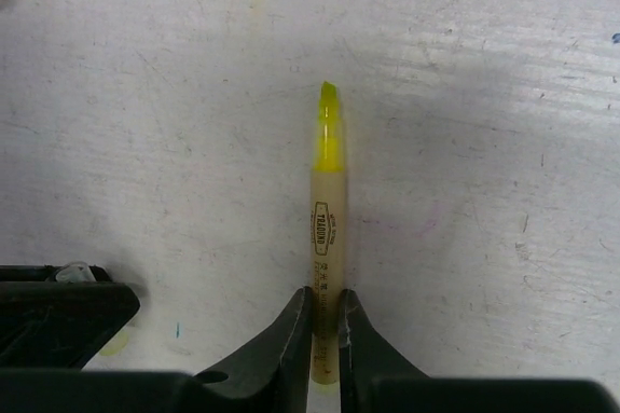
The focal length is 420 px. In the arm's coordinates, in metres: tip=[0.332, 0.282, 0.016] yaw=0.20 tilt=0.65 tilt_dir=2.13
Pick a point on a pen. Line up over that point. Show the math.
Pen: pixel (329, 177)
Where the gripper would land: (327, 301)
Error right in the image ≈ 0.003 m
Error up in the image ≈ 0.044 m
Image right, in the arm's axes = (cos(yaw), sin(yaw)) = (cos(0.20), sin(0.20)) = (0.980, 0.199)
Image up, in the arm's axes = (-sin(yaw), cos(yaw)) = (-0.199, 0.980)
Move = error right * image right + error up * image up = 0.003 * (0.980, 0.199) + 0.044 * (-0.199, 0.980) = (-0.006, 0.044) m
Goal = tip + move = (0.332, 0.282) + (-0.006, 0.044) = (0.326, 0.326) m
Length of the move = sqrt((-0.006)^2 + 0.044^2) = 0.044 m
Already lined up (within 0.02 m)? 0.044 >= 0.02, so no
